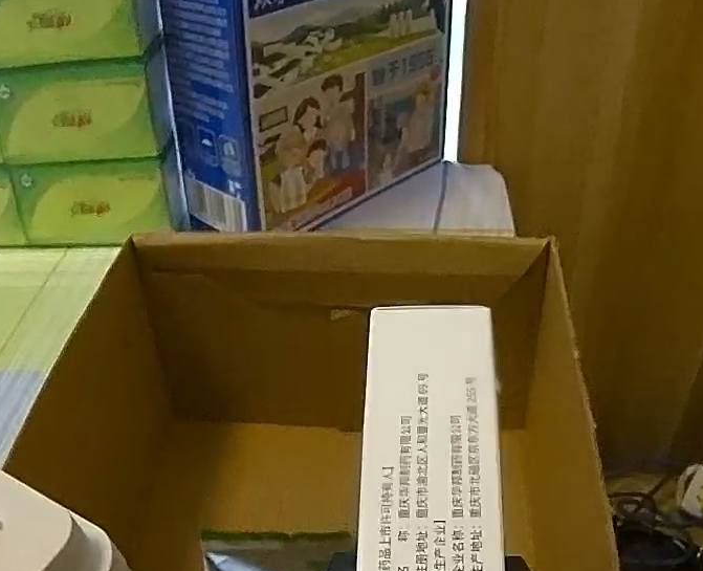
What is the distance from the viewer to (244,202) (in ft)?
1.865

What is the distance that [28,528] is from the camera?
165 mm

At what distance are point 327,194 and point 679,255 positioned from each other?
38.4 cm

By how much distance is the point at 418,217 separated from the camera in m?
0.635

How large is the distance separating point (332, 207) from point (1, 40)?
0.292 meters

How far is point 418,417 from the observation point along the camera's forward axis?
0.136m

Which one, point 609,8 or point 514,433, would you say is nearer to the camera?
point 514,433

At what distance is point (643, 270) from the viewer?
30.40 inches

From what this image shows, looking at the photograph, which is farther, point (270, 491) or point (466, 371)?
point (270, 491)

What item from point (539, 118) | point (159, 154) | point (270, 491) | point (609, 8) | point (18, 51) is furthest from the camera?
point (539, 118)

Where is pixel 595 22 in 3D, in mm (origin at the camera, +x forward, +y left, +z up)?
(624, -203, 230)

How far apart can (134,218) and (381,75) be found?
0.223 metres

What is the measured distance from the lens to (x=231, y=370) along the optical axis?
0.430 metres

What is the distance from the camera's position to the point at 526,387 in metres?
0.421

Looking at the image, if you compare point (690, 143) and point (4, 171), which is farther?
point (690, 143)

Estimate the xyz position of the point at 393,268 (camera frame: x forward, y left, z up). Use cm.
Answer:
(37.9, -2.0, 0.8)

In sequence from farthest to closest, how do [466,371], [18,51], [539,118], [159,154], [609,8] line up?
[539,118], [609,8], [159,154], [18,51], [466,371]

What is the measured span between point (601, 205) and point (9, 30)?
545 mm

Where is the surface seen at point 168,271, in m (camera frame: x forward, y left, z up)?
(0.394, 0.094, 0.008)

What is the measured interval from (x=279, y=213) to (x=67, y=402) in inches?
11.63

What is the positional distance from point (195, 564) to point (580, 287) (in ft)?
1.774

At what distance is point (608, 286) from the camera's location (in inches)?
30.91

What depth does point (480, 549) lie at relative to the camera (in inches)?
4.63
